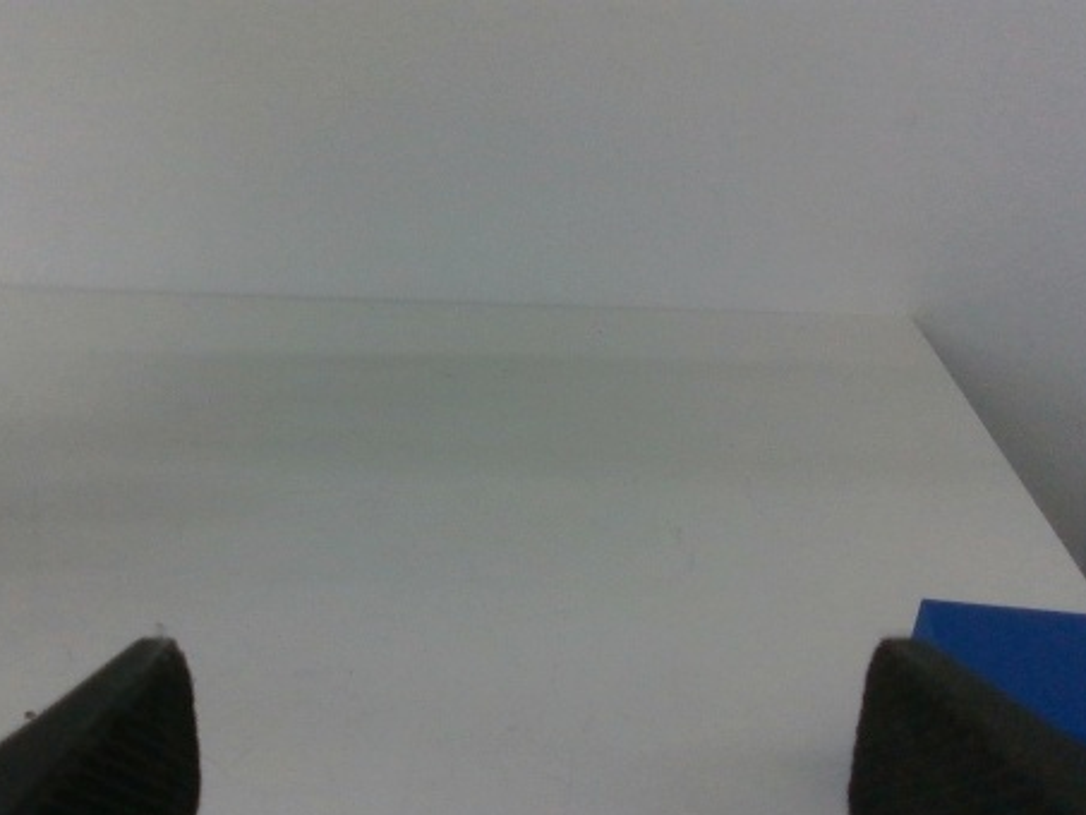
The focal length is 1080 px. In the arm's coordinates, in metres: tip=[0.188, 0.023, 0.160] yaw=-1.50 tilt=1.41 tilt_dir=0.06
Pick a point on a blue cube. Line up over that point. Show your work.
Blue cube: at (1034, 679)
Spot straight below the gripper: below the image
Offset right in the image ≈ 0.142 m
Offset up in the image ≈ 0.126 m
Image right, in the arm's axes = (cos(yaw), sin(yaw)) = (cos(-1.50), sin(-1.50)) = (0.071, -0.997)
Image up, in the arm's axes = (-sin(yaw), cos(yaw)) = (0.997, 0.071)
Move = offset right * image right + offset up * image up = 0.142 * (0.071, -0.997) + 0.126 * (0.997, 0.071) = (0.136, -0.133) m
Goal = tip + move = (0.188, 0.023) + (0.136, -0.133) = (0.324, -0.110) m
Length of the move = sqrt(0.136^2 + (-0.133)^2) = 0.190 m
Lined up before moving (within 0.02 m)? 0.190 >= 0.02, so no
